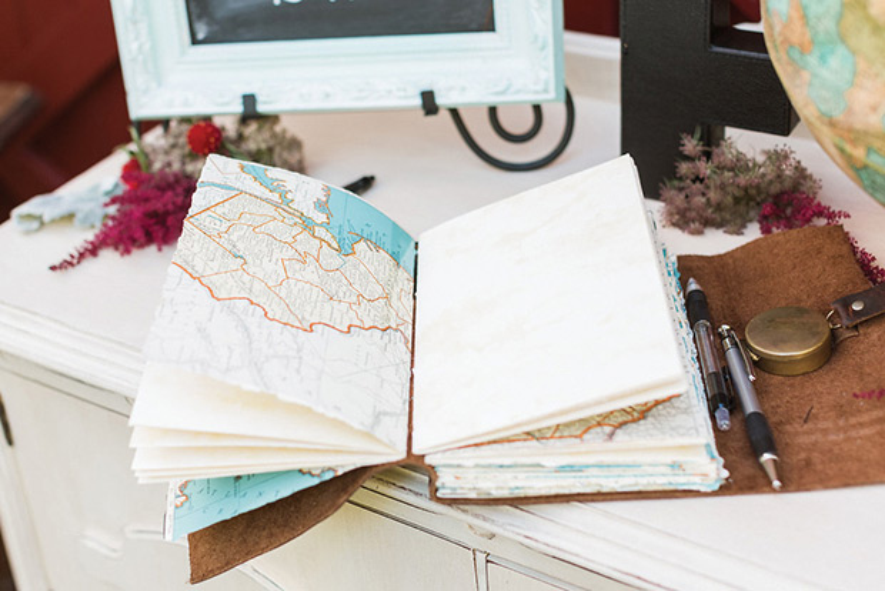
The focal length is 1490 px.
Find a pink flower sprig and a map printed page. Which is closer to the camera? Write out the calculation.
Pink flower sprig: at (728, 184), depth ~ 104.1 cm
Map printed page: at (277, 327), depth ~ 82.2 cm
Comparison: 82.2 < 104.1
Closer: map printed page
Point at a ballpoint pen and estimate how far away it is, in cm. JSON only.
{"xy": [751, 404], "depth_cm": 83.3}
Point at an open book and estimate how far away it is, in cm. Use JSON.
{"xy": [418, 357], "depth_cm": 86.6}
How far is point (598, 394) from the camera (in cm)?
77.3
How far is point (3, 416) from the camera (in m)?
1.18
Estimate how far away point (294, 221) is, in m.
0.91
